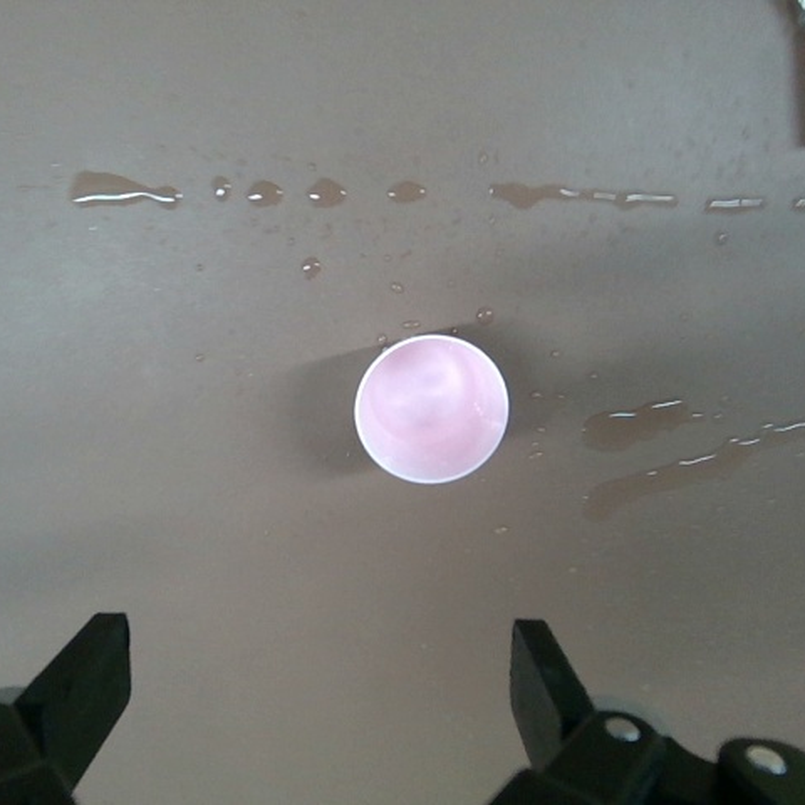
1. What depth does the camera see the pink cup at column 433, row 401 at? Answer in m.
0.399 m
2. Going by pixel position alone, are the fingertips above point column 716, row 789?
yes
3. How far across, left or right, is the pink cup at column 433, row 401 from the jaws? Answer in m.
right by 0.053 m
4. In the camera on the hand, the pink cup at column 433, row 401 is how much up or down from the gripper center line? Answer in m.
up by 0.046 m
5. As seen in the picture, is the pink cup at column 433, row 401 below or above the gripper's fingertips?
above
